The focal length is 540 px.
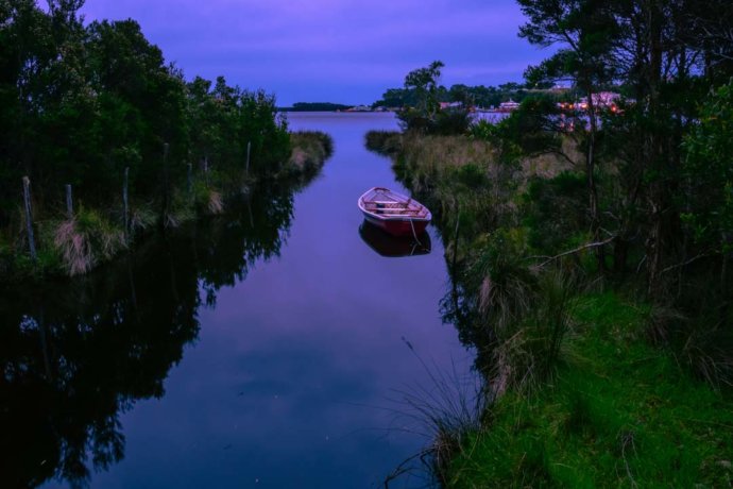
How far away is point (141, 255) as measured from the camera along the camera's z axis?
16938 mm

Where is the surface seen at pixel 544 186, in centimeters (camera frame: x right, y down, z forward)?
(376, -122, 1148)

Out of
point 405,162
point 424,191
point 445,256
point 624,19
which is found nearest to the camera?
point 624,19

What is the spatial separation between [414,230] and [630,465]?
1393 cm

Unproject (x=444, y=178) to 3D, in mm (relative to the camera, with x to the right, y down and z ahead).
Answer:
(3474, -2954, 24141)

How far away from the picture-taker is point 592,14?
927 centimetres

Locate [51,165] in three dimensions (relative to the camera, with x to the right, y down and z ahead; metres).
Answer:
(-8.36, -2.10, 14.41)

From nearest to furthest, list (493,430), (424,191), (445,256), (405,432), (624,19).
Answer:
(493,430), (405,432), (624,19), (445,256), (424,191)

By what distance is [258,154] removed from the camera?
32625mm

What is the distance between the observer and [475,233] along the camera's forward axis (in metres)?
15.9

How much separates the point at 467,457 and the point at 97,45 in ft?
54.4

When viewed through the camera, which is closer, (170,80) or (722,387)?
(722,387)

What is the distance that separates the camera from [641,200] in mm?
9977

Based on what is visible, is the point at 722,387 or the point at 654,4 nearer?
the point at 722,387

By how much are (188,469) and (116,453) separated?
1212mm

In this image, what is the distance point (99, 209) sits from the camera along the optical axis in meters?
16.1

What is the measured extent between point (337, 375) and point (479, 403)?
2999 mm

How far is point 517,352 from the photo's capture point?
7.41 metres

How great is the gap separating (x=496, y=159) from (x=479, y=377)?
1101 cm

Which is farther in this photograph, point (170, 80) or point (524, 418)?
point (170, 80)

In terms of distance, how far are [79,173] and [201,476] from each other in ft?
36.0

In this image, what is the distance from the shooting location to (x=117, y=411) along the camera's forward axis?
28.1 ft

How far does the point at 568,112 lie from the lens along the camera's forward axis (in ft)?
33.7
